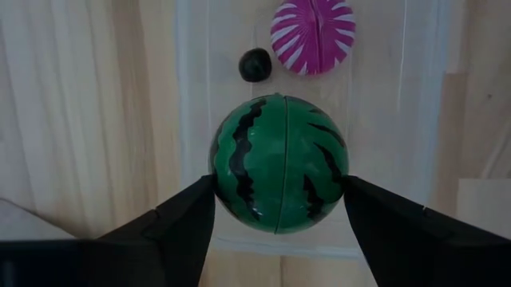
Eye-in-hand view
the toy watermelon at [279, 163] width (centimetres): 5
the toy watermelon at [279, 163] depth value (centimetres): 9
